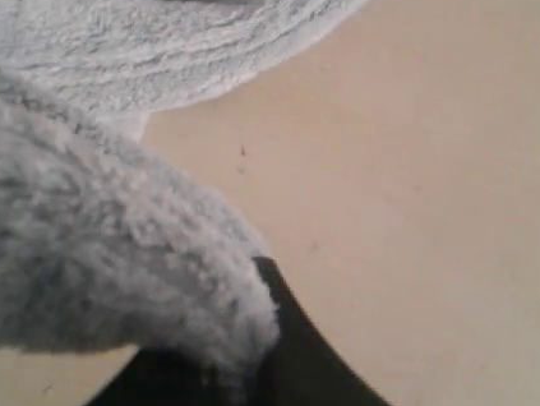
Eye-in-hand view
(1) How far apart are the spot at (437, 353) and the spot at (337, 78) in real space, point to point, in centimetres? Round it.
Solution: 10 centimeters
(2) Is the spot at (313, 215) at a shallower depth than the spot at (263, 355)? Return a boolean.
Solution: false
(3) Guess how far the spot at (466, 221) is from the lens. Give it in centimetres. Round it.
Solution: 23 centimeters
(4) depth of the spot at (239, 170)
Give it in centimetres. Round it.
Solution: 21 centimeters
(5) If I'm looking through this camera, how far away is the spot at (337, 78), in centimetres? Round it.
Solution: 22 centimeters
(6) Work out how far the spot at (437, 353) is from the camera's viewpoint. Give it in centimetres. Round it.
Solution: 23 centimeters
